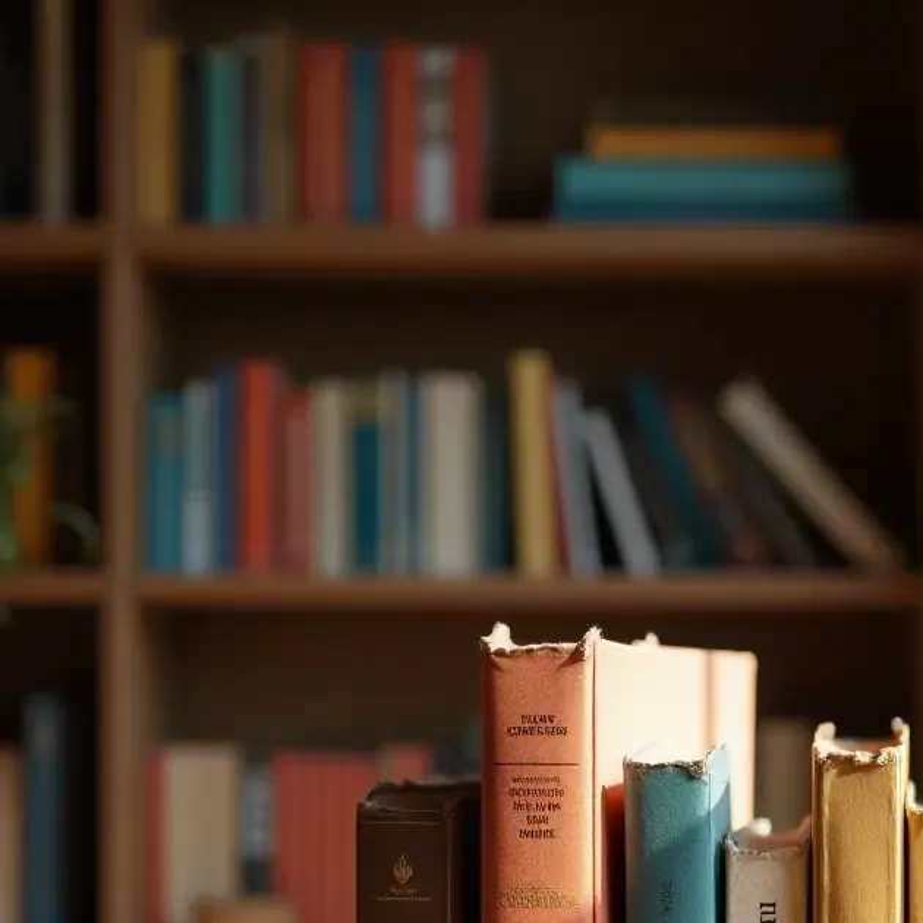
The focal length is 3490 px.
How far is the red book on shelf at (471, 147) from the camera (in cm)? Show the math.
Edges: (471, 48), (470, 226)
Actual size ≈ 11.8 cm
Size in the image = sqrt((471 - 470)^2 + (226 - 48)^2) = 178 px
Distance = focal length * actual size / size in the image = 3490 * 11.8 / 178 = 231.4 cm
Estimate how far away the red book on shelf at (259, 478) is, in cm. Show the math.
Edges: (261, 358), (261, 571)
Actual size ≈ 14.2 cm
Size in the image = 571 - 358 = 213 px
Distance = focal length * actual size / size in the image = 3490 * 14.2 / 213 = 232.7 cm
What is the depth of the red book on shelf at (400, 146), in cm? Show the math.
Edges: (399, 43), (397, 226)
Actual size ≈ 12.2 cm
Size in the image = sqrt((399 - 397)^2 + (226 - 43)^2) = 183 px
Distance = focal length * actual size / size in the image = 3490 * 12.2 / 183 = 232.7 cm
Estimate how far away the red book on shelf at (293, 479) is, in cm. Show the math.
Edges: (295, 387), (294, 572)
Actual size ≈ 12.4 cm
Size in the image = sqrt((295 - 294)^2 + (572 - 387)^2) = 185 px
Distance = focal length * actual size / size in the image = 3490 * 12.4 / 185 = 233.9 cm
